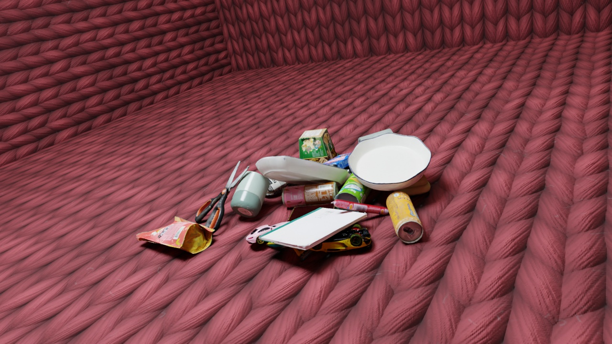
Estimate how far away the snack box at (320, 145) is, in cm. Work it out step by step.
Opposite edges: (299, 153), (337, 153)
Physical size across the view ≈ 12.5 cm
Size in pixels = 337 - 299 = 38 px
Focal length ≈ 440 px
Distance from the camera = focal length · physical size / size in pixels = 440 · 12.5 / 38 = 144.7 cm
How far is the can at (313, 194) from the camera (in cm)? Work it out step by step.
Opposite edges: (281, 198), (338, 191)
Physical size across the view ≈ 15.3 cm
Size in pixels = √((338 - 281)² + (198 - 191)²) = 57 px
Distance from the camera = focal length · physical size / size in pixels = 440 · 15.3 / 57 = 118.1 cm
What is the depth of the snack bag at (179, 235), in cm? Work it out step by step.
Opposite edges: (138, 233), (204, 250)
Physical size across the view ≈ 17.8 cm
Size in pixels = √((204 - 138)² + (250 - 233)²) = 68 px
Distance from the camera = focal length · physical size / size in pixels = 440 · 17.8 / 68 = 115.2 cm
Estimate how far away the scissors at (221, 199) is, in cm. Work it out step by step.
Opposite edges: (240, 160), (206, 227)
Physical size across the view ≈ 20.5 cm
Size in pixels = √((240 - 206)² + (227 - 160)²) = 75 px
Distance from the camera = focal length · physical size / size in pixels = 440 · 20.5 / 75 = 120.3 cm
